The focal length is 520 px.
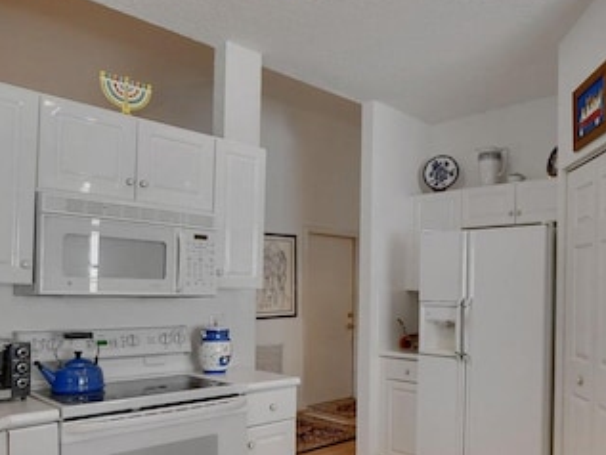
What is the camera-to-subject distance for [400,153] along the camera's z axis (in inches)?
168

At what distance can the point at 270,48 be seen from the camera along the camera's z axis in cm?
341

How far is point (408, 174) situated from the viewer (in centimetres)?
430

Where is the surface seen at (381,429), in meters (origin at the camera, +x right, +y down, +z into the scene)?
(0.60, 1.55, 3.83)

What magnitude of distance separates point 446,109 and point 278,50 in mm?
1453

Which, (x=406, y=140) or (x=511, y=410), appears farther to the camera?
(x=406, y=140)

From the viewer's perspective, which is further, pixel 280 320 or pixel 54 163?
pixel 280 320

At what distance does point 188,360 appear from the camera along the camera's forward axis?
10.1ft

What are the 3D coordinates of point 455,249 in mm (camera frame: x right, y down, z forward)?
(1004, 140, 3283)

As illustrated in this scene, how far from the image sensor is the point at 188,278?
2842mm

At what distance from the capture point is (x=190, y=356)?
3104mm

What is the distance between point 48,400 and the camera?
7.65 ft

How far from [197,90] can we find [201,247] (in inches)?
105

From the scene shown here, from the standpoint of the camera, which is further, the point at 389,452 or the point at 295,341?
the point at 295,341

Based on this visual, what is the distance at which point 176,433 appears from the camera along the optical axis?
2.33 metres

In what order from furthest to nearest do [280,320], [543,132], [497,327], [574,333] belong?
[280,320] > [543,132] > [497,327] > [574,333]

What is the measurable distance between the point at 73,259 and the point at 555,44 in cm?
276

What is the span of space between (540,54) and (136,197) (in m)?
2.41

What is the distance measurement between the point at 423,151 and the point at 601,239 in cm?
231

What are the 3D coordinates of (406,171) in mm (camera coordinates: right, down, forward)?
(869, -461, 4289)

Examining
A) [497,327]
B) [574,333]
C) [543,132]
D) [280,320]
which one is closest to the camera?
[574,333]

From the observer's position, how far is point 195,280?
113 inches

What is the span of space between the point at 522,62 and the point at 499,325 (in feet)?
5.48
